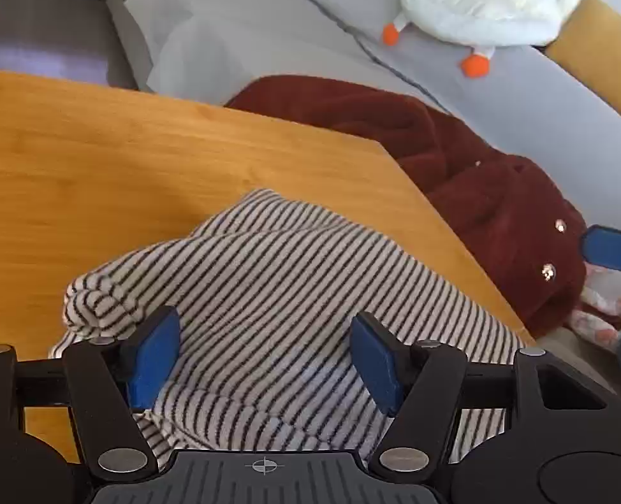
Operator: How far does the camera sit from the spot at pixel (71, 453) (mm)?
Robot: 151 millimetres
Operator: Please tell me the depth of the spot at pixel (222, 146) as seen from the camera. (in mm)
Robot: 362 millimetres
Operator: Which is nearer to the camera, would you say: the spot at pixel (535, 388) or the spot at pixel (187, 17)?
Robot: The spot at pixel (535, 388)
